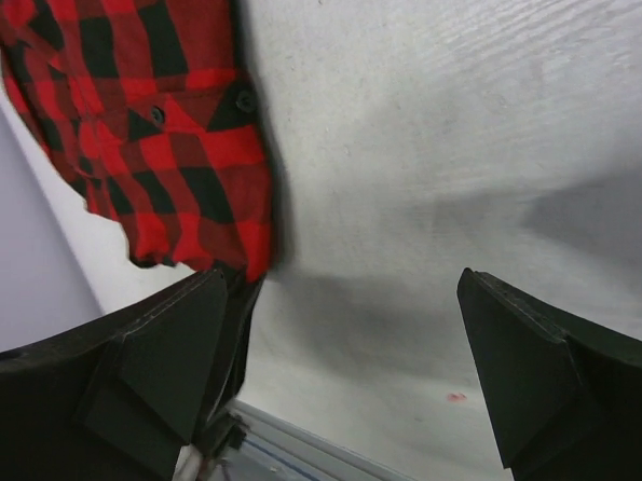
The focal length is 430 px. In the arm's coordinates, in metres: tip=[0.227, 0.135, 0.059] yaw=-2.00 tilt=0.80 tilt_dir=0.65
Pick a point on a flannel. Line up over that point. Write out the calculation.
Flannel: at (127, 84)
Where the gripper would land: (430, 210)
Gap right in the image ≈ -0.220 m
Gap up in the image ≈ 0.028 m
Image right, in the arm's axes = (cos(yaw), sin(yaw)) = (cos(-2.00), sin(-2.00)) = (-0.416, -0.909)
Image up, in the arm's axes = (-sin(yaw), cos(yaw)) = (0.909, -0.416)
Move = gap right × image right + gap up × image up = -0.220 × (-0.416, -0.909) + 0.028 × (0.909, -0.416) = (0.117, 0.188) m
Goal = tip + move = (0.227, 0.135) + (0.117, 0.188) = (0.344, 0.323) m
Length of the move = √(0.117² + 0.188²) = 0.221 m
Lined up before moving (within 0.02 m)? 0.221 ≥ 0.02, so no
